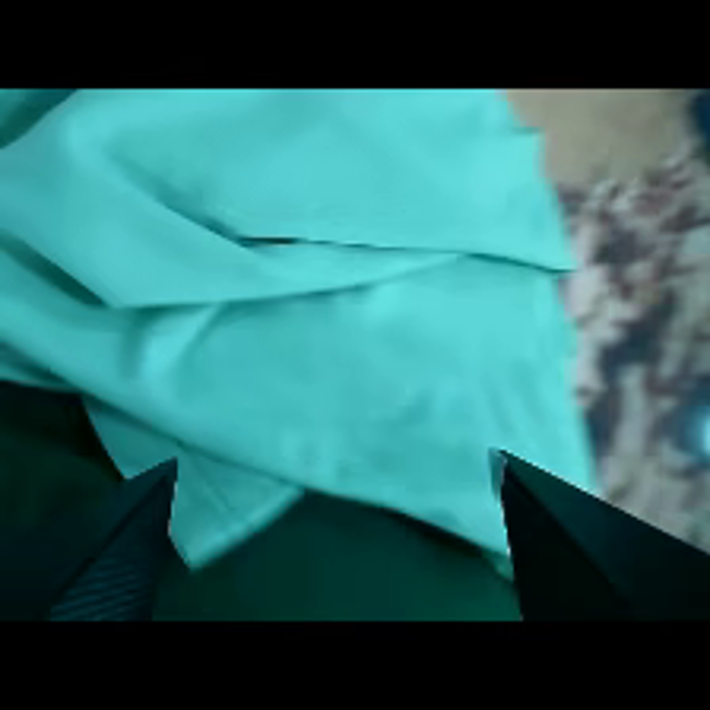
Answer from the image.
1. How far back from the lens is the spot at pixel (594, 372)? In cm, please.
36.8
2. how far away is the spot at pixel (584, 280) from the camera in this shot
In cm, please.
36.3
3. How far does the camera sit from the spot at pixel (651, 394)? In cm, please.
38.2
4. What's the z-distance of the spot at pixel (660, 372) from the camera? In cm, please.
38.3
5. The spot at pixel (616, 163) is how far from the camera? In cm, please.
36.7
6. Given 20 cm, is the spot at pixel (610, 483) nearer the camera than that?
No.
